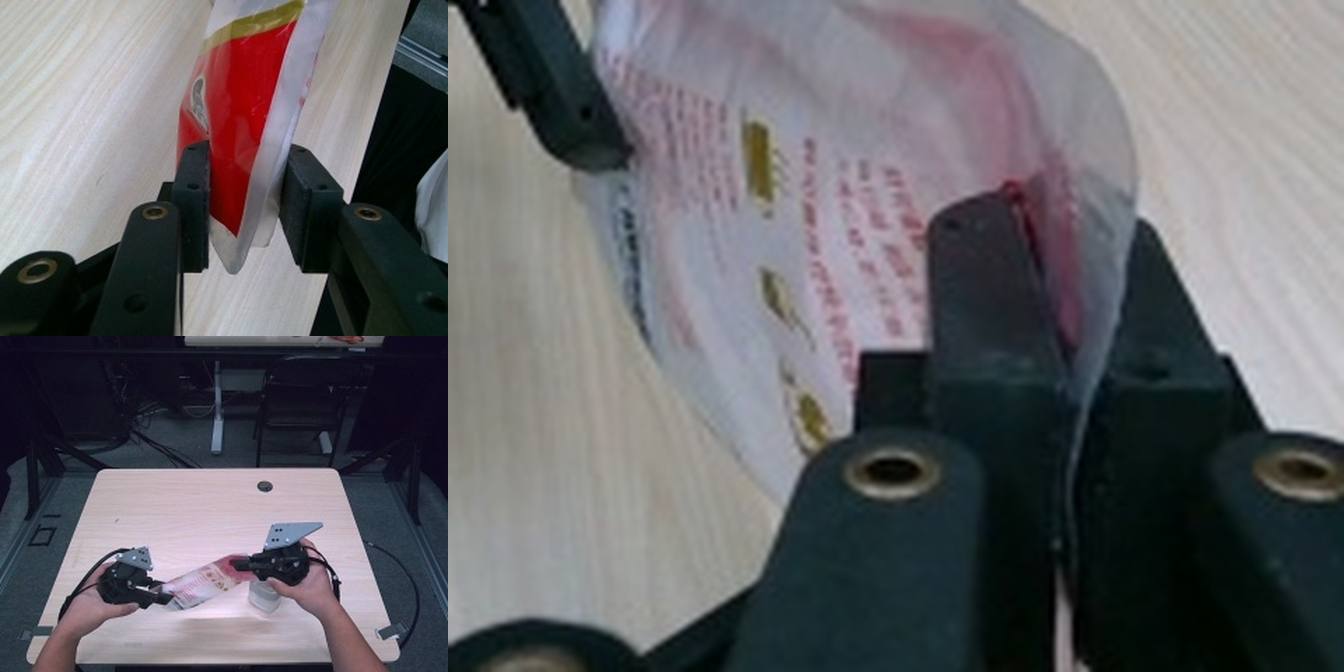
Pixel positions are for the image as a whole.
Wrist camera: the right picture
[request] I want to know how far the spot at pixel column 1212, row 540 is from the camera.
[a] 9.8 inches
[b] 1.6 inches
[c] 2.9 inches
[d] 5.3 inches
[reply] [c] 2.9 inches
[request] So how far away from us is the spot at pixel column 589, row 131 in this picture?
[a] 17.0 inches
[b] 4.4 inches
[c] 2.2 inches
[d] 8.6 inches
[reply] [d] 8.6 inches
[request] For the spot at pixel column 1309, row 359 and the spot at pixel column 936, row 274, which is farther from the camera?
[a] the spot at pixel column 1309, row 359
[b] the spot at pixel column 936, row 274
[reply] [a] the spot at pixel column 1309, row 359
[request] Is the distance from the camera to the spot at pixel column 552, row 477 smaller than the distance from the camera to the spot at pixel column 888, row 588?
[a] No
[b] Yes
[reply] [a] No
[request] Let me know the depth of the spot at pixel column 1132, row 588.
[a] 3.3 inches
[b] 1.6 inches
[c] 6.6 inches
[reply] [a] 3.3 inches
